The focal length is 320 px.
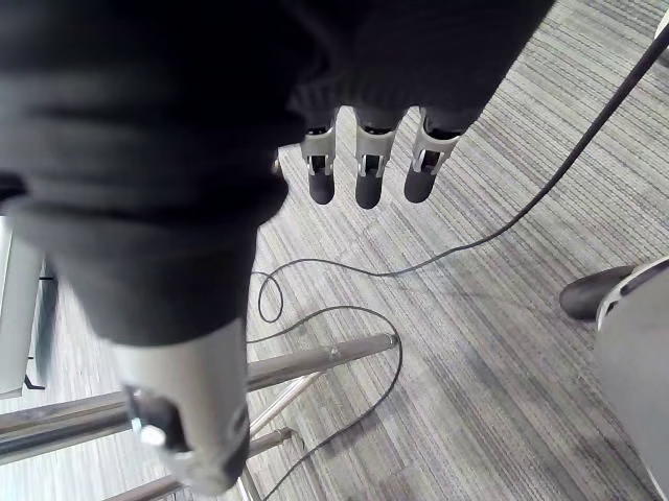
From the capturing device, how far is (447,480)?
0.584 meters

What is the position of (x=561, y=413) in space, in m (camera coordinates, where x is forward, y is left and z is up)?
(0.499, -0.374, -0.241)

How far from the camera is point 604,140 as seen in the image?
50.5 centimetres

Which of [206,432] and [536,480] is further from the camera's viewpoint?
[536,480]

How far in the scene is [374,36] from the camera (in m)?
0.061

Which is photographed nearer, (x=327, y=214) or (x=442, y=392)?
(x=442, y=392)

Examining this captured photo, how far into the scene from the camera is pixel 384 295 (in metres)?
0.720

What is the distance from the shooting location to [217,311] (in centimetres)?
7.4

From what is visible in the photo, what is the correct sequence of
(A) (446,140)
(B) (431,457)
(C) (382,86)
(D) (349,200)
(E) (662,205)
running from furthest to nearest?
(D) (349,200)
(B) (431,457)
(E) (662,205)
(A) (446,140)
(C) (382,86)

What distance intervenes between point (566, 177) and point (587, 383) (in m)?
0.334

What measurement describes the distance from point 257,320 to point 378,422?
49.0cm

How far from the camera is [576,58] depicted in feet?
1.845

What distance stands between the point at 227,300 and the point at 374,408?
2.319 ft

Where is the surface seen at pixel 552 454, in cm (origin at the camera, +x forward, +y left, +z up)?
(49.9, -36.1, -30.7)

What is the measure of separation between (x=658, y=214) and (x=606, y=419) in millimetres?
312

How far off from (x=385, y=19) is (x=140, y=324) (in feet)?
0.254

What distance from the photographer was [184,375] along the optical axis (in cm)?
7.9

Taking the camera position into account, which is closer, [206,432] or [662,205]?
[206,432]

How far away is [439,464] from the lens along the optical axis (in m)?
0.596

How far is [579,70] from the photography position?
0.558 m

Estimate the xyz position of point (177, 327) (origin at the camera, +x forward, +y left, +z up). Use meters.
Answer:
(0.071, 0.033, -0.015)

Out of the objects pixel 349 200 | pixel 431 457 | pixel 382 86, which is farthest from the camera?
pixel 349 200

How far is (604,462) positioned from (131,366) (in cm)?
65.9
